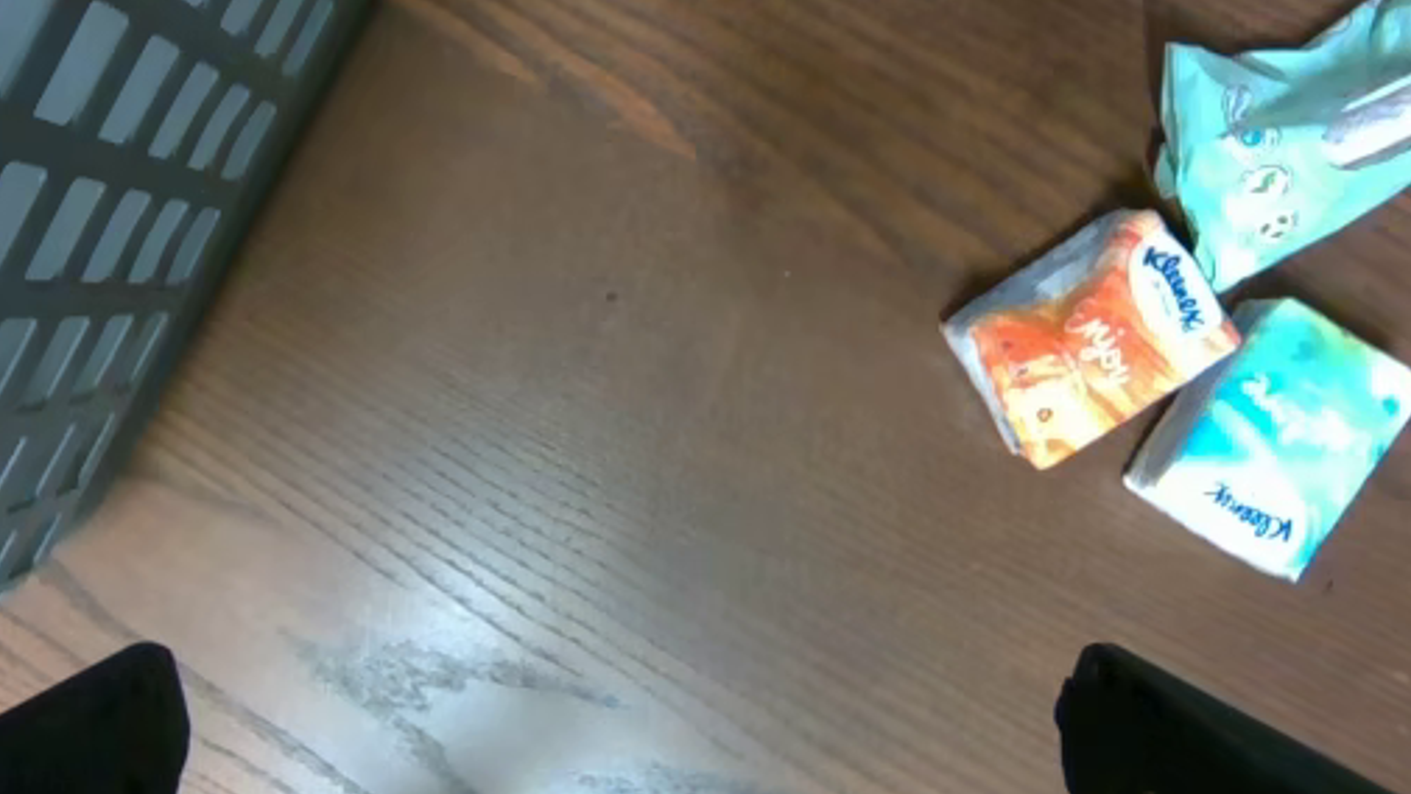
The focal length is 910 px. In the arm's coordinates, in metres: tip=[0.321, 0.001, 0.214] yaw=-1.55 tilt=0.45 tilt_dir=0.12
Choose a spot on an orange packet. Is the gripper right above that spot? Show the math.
Orange packet: pixel (1093, 334)
Spot straight below the gripper: (638, 475)
Error right in the image ≈ 0.137 m
Error up in the image ≈ 0.049 m
Image right, in the arm's axes = (cos(yaw), sin(yaw)) = (cos(-1.55), sin(-1.55)) = (0.021, -1.000)
Image up, in the arm's axes = (-sin(yaw), cos(yaw)) = (1.000, 0.021)
Move = error right * image right + error up * image up = 0.137 * (0.021, -1.000) + 0.049 * (1.000, 0.021) = (0.052, -0.136) m
New position = tip + move = (0.321, 0.001) + (0.052, -0.136) = (0.373, -0.135) m
Length of the move = sqrt(0.052^2 + (-0.136)^2) = 0.146 m
Lined up (within 0.02 m)? 0.146 >= 0.02, so no
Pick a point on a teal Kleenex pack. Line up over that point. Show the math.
Teal Kleenex pack: pixel (1272, 434)
Spot straight below the gripper: (638, 475)
Error right in the image ≈ 0.192 m
Error up in the image ≈ 0.019 m
Image right, in the arm's axes = (cos(yaw), sin(yaw)) = (cos(-1.55), sin(-1.55)) = (0.021, -1.000)
Image up, in the arm's axes = (-sin(yaw), cos(yaw)) = (1.000, 0.021)
Move = error right * image right + error up * image up = 0.192 * (0.021, -1.000) + 0.019 * (1.000, 0.021) = (0.023, -0.192) m
New position = tip + move = (0.321, 0.001) + (0.023, -0.192) = (0.344, -0.191) m
Length of the move = sqrt(0.023^2 + (-0.192)^2) = 0.193 m
Lined up already (within 0.02 m)? 0.193 >= 0.02, so no
